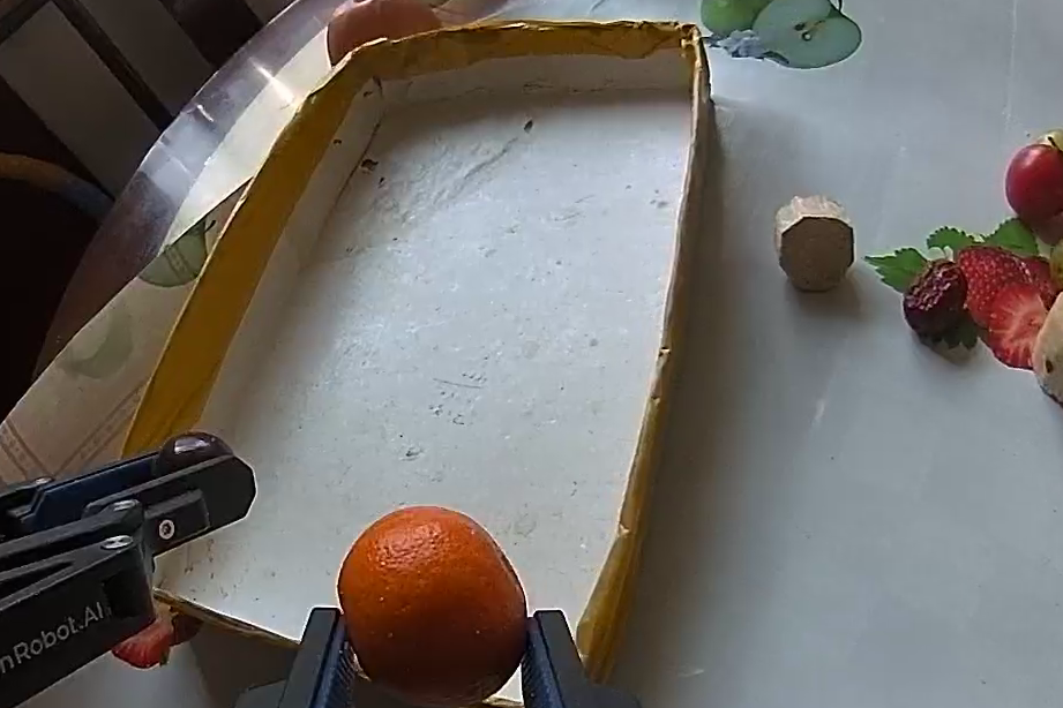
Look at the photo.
For a two-finger grasp, how wide is the orange fruit at (435, 612), in m? A rough figure will do.
Answer: 0.03
Tell me the distance between the camera and the orange fruit at (435, 612). Use m. A rough figure will do.
Answer: 0.10
Could you work out the distance between the orange fruit at (435, 612) and the brown round fruit at (377, 14), in m? A rough figure will do.
Answer: 0.36
